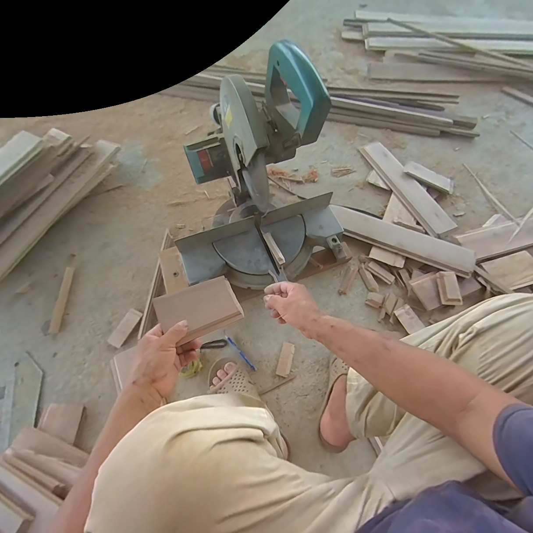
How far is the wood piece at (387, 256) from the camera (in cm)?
79.3
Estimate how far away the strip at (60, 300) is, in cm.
73.9
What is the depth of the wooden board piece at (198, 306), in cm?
49.5
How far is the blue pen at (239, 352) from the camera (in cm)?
69.0
